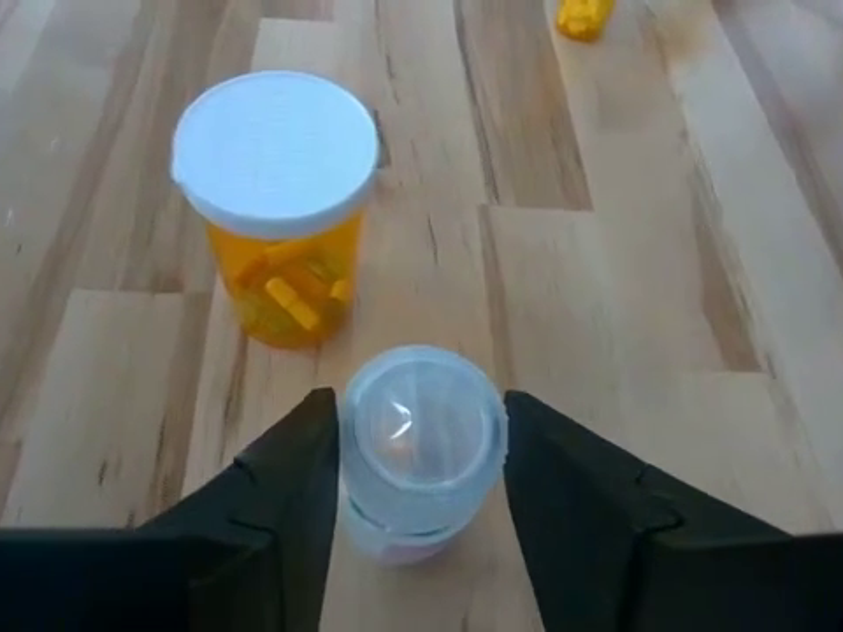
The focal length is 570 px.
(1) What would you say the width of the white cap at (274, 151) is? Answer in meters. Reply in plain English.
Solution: A gripper closing on the white cap at (274, 151) needs an opening of about 0.044 m.
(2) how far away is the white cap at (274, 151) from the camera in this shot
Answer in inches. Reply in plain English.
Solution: Looking through the camera, the white cap at (274, 151) is about 4.9 in away.
